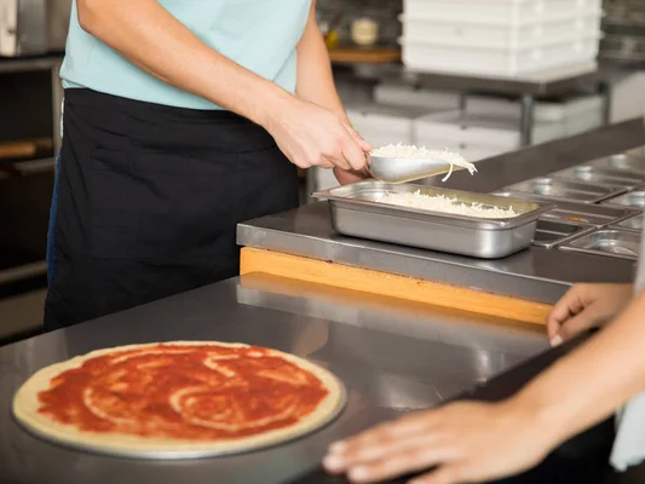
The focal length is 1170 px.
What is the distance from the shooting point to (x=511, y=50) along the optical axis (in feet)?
13.2

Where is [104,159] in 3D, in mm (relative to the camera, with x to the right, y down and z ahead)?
(-417, -159, 2242)

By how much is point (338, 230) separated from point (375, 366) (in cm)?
46

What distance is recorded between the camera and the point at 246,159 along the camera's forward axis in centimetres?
231

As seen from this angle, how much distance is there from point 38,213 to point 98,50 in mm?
2212

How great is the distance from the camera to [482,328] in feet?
5.61

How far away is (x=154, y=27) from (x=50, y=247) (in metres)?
0.55

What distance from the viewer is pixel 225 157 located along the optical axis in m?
2.29

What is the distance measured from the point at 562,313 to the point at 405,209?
1.11 feet

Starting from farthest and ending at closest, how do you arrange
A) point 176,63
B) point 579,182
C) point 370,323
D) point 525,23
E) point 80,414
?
point 525,23, point 579,182, point 176,63, point 370,323, point 80,414

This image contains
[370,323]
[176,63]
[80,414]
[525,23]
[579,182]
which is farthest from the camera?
[525,23]

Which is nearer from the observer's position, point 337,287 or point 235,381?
point 235,381

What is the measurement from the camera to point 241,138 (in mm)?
2292

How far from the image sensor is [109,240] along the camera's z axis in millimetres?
2232

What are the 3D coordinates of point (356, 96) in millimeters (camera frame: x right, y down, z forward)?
(139, -598, 4796)

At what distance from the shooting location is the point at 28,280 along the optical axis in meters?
4.18

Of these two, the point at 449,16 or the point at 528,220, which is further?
the point at 449,16

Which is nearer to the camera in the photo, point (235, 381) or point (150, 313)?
point (235, 381)

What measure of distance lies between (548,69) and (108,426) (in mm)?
3207

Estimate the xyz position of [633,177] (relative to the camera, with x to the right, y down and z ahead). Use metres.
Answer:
(0.69, -0.14, 2.59)

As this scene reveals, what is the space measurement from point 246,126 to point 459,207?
546mm

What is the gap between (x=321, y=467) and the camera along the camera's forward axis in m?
1.20

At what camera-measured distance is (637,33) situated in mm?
4534
